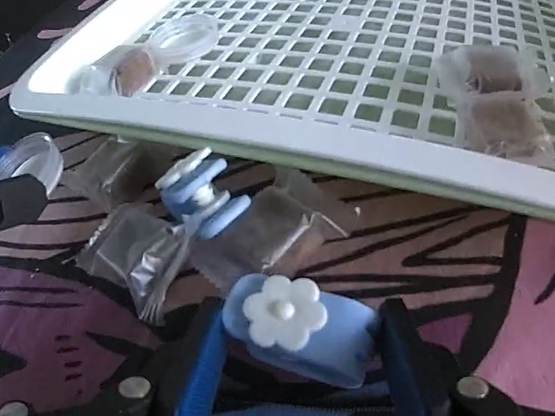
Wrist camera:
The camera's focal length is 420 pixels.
The white flower at column 283, row 312 has a width of 2.2 cm.
In camera coordinates, the tray has a depth of 23.2 cm.
